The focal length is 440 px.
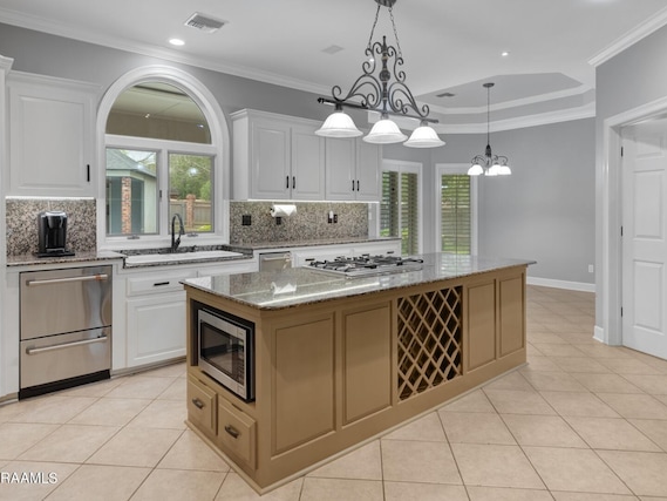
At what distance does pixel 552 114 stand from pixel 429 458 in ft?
21.3

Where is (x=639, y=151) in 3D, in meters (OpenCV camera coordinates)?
(2.86, -0.92, 4.16)

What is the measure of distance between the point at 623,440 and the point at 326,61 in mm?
4103

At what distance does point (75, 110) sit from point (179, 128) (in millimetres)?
1120

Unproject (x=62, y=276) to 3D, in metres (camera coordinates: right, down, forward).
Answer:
(-1.96, 0.19, 3.15)

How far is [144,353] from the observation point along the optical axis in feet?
11.8

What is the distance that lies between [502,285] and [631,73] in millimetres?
2395

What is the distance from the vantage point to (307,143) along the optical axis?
16.6 ft

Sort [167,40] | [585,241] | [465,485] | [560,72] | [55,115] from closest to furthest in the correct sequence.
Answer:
[465,485]
[55,115]
[167,40]
[560,72]
[585,241]

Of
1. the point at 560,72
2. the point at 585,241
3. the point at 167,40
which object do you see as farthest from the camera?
the point at 585,241

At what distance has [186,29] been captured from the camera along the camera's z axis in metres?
3.77

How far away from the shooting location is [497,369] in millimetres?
3441

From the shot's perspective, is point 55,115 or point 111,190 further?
point 111,190

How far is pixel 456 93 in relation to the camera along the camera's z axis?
21.6 ft

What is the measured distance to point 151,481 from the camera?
2126 millimetres

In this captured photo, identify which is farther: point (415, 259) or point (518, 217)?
point (518, 217)

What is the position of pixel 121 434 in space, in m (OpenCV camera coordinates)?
(-1.26, 1.09, 2.59)

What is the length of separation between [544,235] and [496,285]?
4700 millimetres

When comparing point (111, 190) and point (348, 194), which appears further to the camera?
point (348, 194)

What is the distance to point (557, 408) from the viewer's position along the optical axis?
117 inches

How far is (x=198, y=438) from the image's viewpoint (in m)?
2.55

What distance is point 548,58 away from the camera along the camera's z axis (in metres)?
4.56

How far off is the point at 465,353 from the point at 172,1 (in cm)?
336
